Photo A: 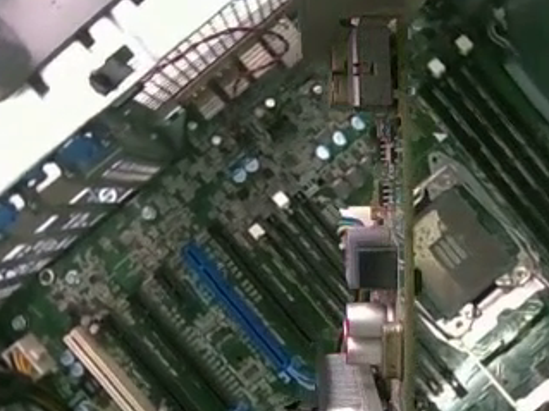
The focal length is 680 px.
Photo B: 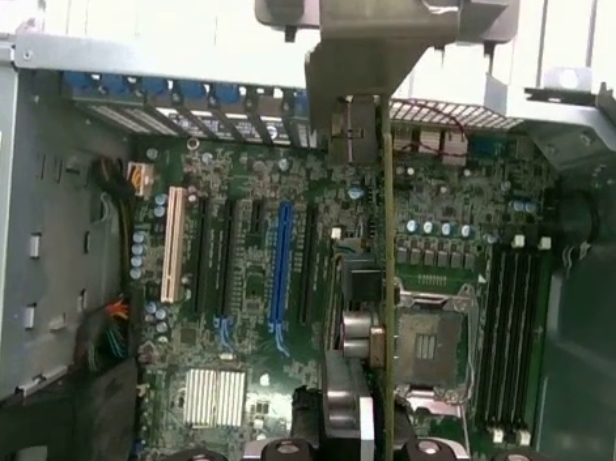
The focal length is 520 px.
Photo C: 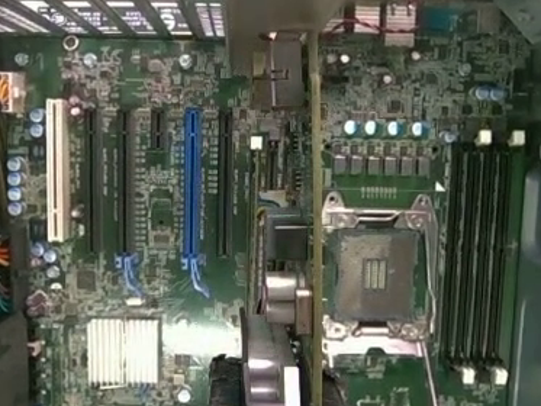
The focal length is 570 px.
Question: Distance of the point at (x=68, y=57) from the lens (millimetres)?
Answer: around 341 millimetres

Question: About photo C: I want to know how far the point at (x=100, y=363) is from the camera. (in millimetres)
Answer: around 356 millimetres

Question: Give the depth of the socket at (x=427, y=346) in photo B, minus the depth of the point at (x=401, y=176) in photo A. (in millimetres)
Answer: 269 millimetres

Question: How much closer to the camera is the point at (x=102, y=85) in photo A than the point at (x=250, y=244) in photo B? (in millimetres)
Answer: 145 millimetres

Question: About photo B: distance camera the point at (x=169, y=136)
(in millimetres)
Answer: around 393 millimetres

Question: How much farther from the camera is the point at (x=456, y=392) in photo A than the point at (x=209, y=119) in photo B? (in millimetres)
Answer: 64 millimetres

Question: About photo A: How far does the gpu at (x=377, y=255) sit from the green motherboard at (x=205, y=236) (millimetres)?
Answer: around 272 millimetres

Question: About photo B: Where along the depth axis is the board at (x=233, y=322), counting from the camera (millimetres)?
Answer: around 392 millimetres

